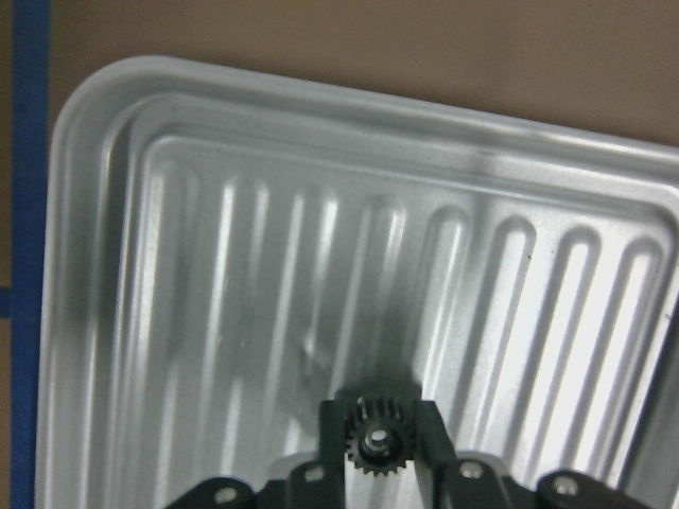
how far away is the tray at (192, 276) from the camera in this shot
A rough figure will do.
149 millimeters
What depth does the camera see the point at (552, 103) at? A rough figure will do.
142 millimeters
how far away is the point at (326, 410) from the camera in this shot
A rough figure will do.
143 millimeters
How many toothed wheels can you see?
One
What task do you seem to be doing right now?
I seem to be picking up or placing a small part over a metal surface.
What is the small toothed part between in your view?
The gripper's two fingers
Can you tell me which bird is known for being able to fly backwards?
The hummingbird
